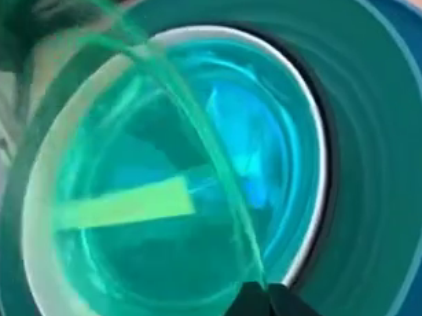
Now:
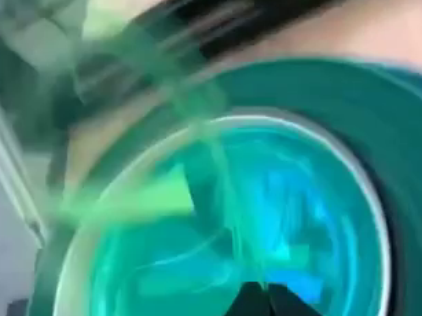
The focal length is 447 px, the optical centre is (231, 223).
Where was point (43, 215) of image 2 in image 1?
[9, 130]
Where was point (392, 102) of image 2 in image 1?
[340, 12]
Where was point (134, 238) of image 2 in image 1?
[95, 149]
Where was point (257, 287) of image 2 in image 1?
on the gripper
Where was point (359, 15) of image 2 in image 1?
out of view
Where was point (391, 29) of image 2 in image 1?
out of view
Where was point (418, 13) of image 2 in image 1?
out of view
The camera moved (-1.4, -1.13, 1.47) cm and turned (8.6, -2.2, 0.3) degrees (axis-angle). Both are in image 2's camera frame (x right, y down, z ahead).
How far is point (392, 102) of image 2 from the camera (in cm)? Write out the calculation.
Match in image 1: (340, 12)
Lens distortion: small
Without the rotation = (340, 12) rotated by (-8.6, 2.2, -0.3) degrees = (351, 87)
Disparity in x = 351 - 392 = -41 px
Pixels from centre = 351 - 231 = 120 px
Depth = (focal length * move right - pixels from centre * move ahead) / disparity = (447 * (-1.4) - 120 * 1.47) / (-41) = (-625.8 - 176.4) / (-41) = -802.2 / (-41) = 19.6 cm
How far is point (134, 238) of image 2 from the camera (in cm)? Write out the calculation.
Match in image 1: (95, 149)
Lens distortion: small
Without the rotation = (95, 149) rotated by (-8.6, 2.2, -0.3) degrees = (115, 218)
Disparity in y = 218 - 238 = -20 px
Pixels from centre = 218 - 223 = -5 px
Depth = (focal length * move down - pixels from centre * move ahead) / disparity = (447 * (-1.13) - (-5) * 1.47) / (-20) = (-505.11 - (-7.35)) / (-20) = -497.76 / (-20) = 24.9 cm
